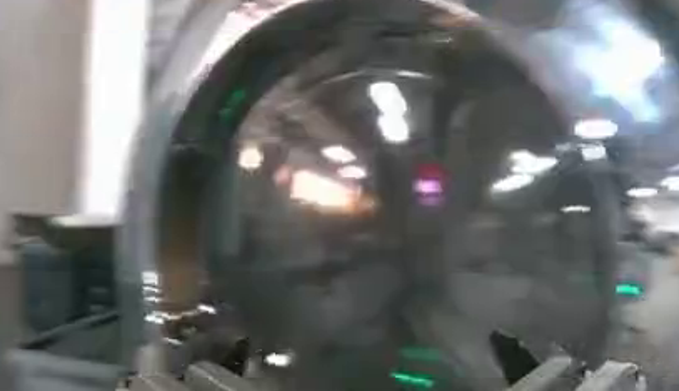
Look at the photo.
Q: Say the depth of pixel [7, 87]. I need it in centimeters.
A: Looks like 166.6 centimeters.
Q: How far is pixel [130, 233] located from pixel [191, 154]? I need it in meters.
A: Roughly 0.105 meters in a straight line.
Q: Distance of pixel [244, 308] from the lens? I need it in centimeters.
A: Approximately 61.9 centimeters.
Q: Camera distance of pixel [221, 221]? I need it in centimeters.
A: Depth: 62.3 centimeters.
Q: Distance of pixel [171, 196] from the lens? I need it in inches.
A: The camera is 23.2 inches from pixel [171, 196].
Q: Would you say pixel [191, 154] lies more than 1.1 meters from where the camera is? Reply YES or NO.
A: NO.
